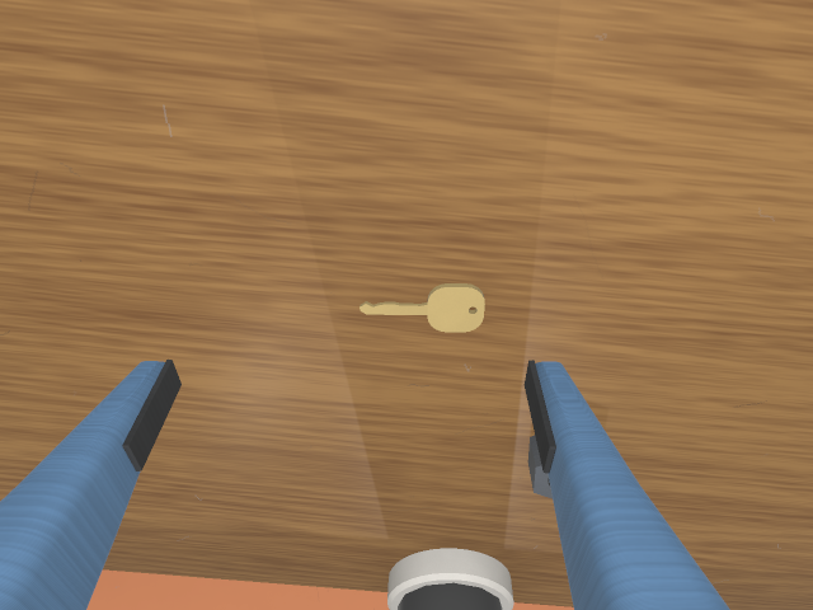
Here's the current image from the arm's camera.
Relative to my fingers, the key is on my right.
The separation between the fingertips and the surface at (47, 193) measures 17 centimetres.
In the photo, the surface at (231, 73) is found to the left of the gripper.
